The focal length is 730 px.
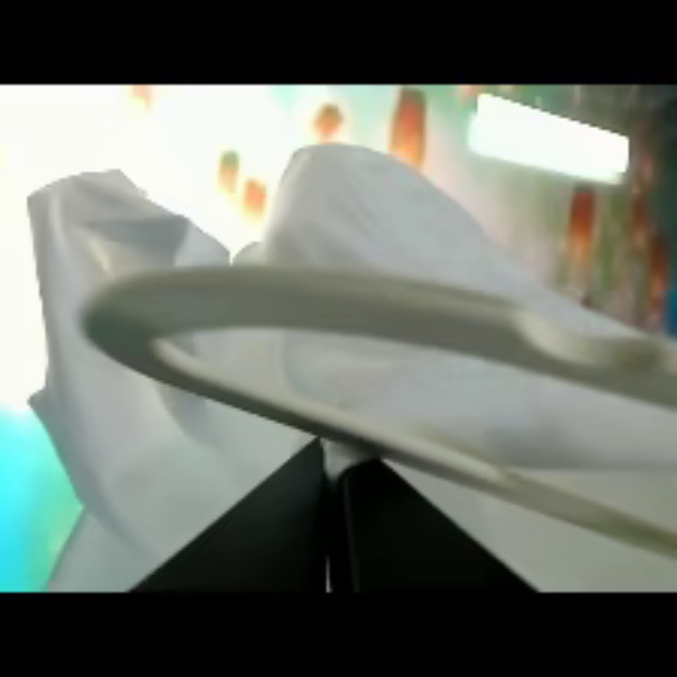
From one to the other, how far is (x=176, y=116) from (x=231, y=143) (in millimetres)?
26

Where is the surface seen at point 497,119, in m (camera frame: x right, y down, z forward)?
(0.099, -0.126, 0.396)

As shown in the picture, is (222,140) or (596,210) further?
(596,210)

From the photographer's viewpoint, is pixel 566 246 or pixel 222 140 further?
pixel 566 246

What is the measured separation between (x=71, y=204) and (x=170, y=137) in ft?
0.191

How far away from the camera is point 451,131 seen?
379mm

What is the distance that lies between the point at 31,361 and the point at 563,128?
0.324 metres

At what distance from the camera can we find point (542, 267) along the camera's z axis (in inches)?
16.93

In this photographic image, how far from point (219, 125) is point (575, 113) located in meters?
0.235

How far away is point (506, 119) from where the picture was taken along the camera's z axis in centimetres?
40.0

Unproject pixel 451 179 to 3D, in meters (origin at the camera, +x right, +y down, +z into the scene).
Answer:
(0.072, -0.090, 0.383)

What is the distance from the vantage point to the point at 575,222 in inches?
17.40

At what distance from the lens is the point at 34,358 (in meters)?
0.275

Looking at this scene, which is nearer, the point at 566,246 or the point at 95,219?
the point at 95,219

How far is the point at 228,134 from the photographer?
1.018 feet

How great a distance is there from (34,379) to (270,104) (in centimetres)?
15.4

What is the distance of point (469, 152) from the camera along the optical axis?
0.388 metres

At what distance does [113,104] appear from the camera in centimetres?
28.2

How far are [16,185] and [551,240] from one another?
300 millimetres

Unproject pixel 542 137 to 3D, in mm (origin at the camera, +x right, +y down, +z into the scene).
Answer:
(130, -123, 417)

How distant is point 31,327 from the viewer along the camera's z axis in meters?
0.273
